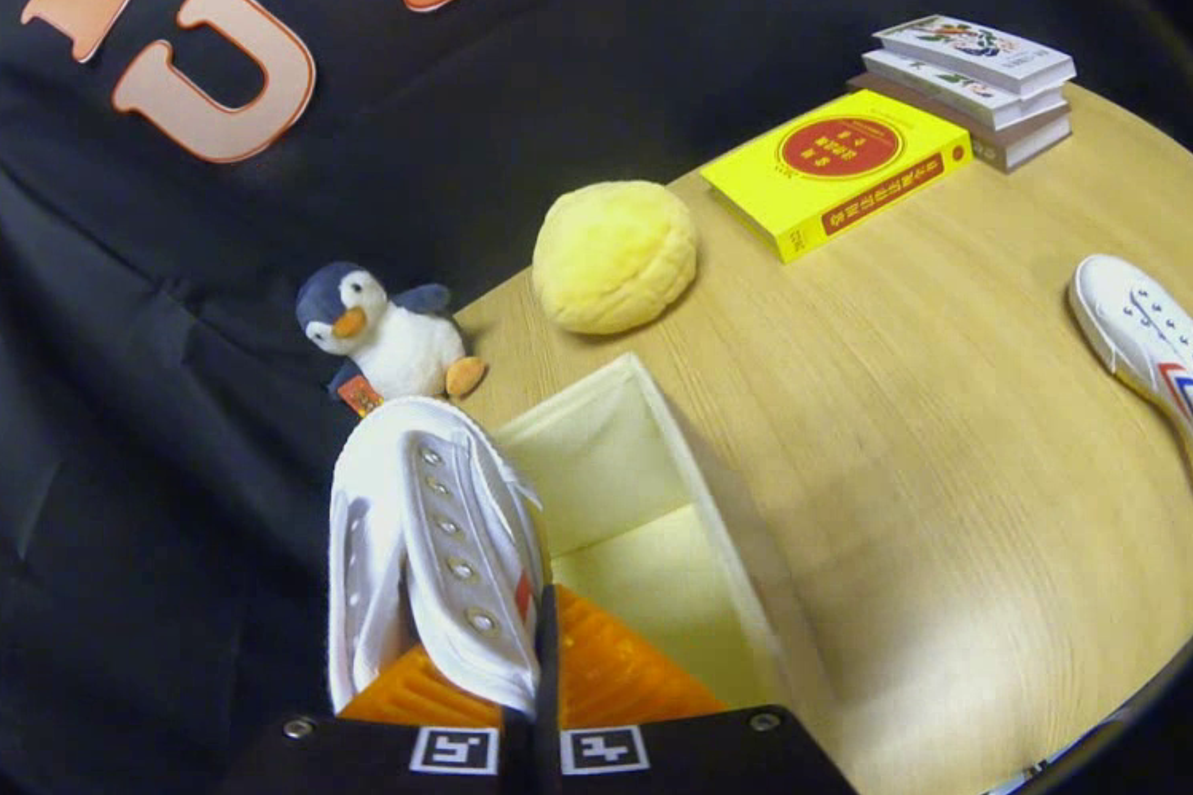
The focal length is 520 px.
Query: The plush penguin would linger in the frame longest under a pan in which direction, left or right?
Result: left
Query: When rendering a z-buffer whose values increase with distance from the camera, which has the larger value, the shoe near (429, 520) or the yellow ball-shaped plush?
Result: the yellow ball-shaped plush
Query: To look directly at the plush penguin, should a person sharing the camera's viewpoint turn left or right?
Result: left
